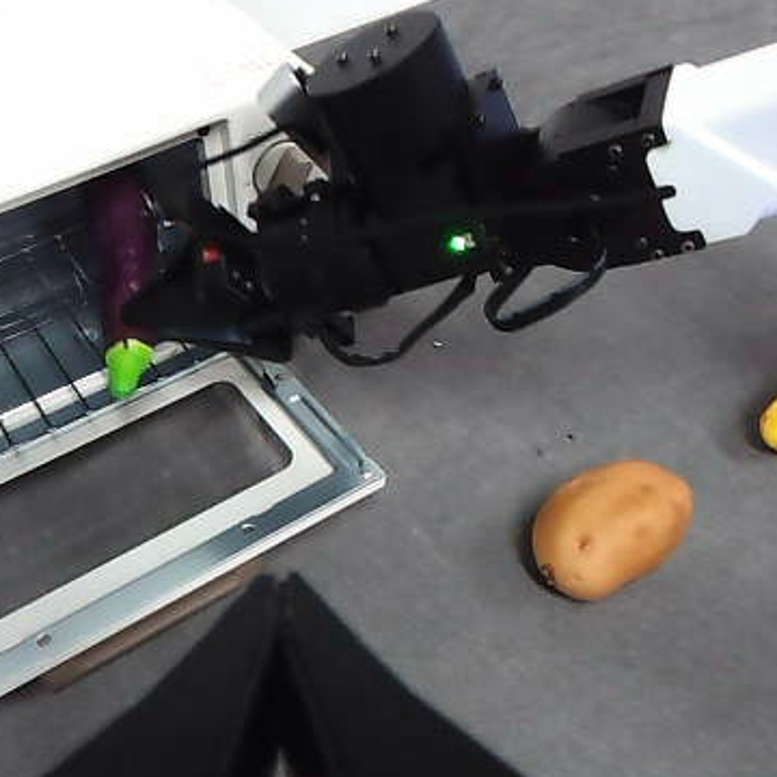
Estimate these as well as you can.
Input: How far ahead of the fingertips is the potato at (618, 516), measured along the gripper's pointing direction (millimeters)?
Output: 348
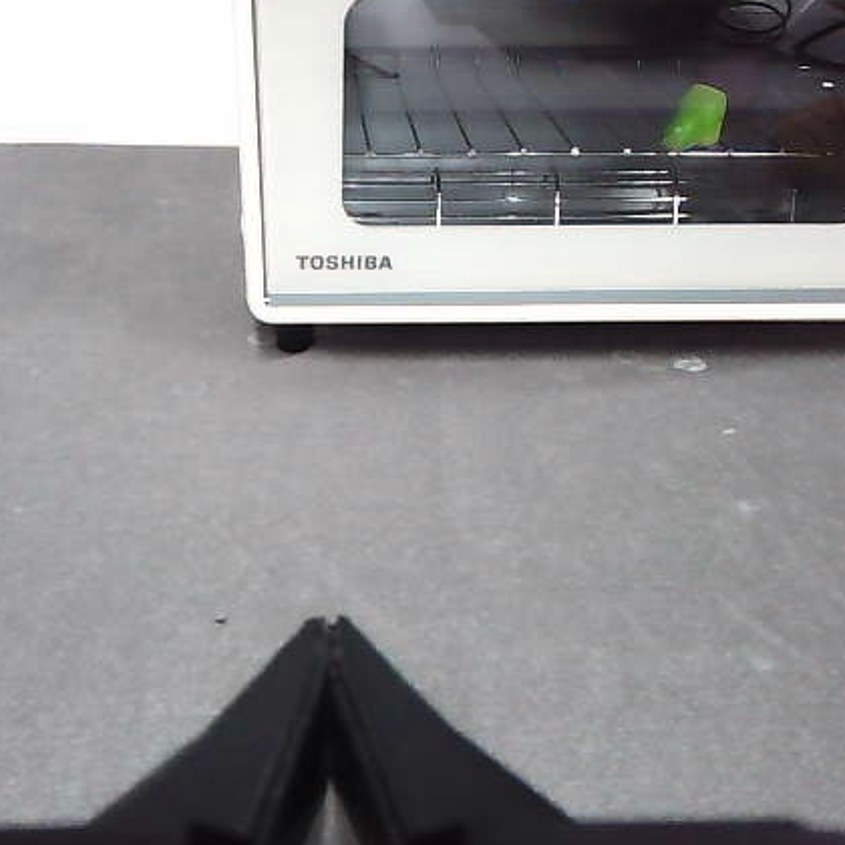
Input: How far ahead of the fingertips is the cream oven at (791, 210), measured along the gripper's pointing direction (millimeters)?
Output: 286
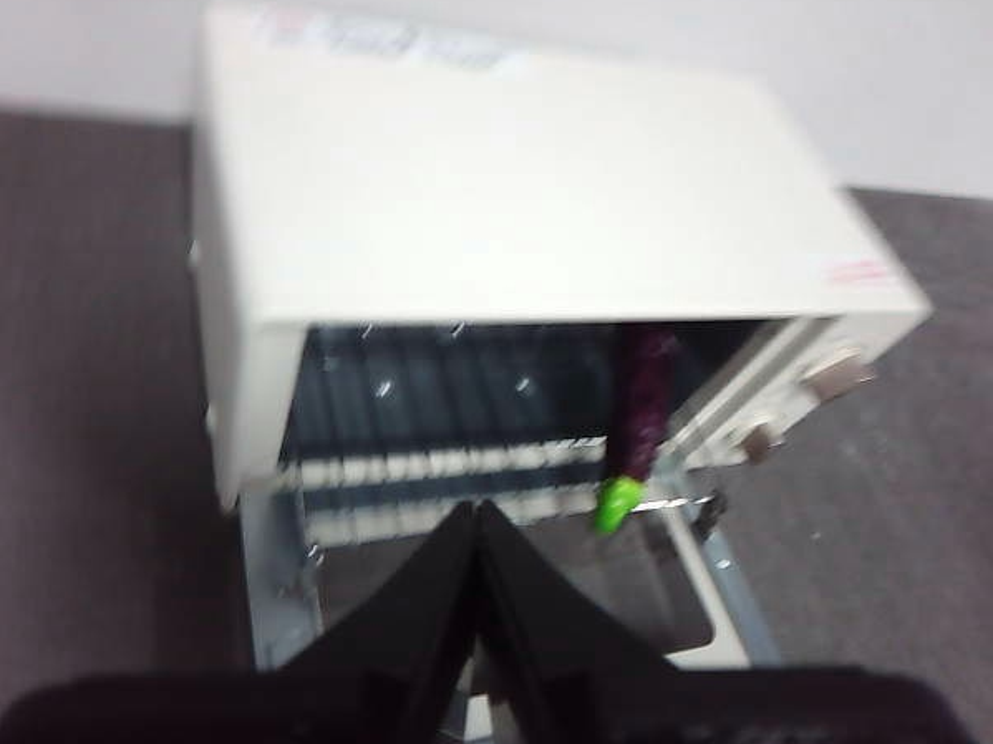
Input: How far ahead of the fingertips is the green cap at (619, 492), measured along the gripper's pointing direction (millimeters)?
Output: 234
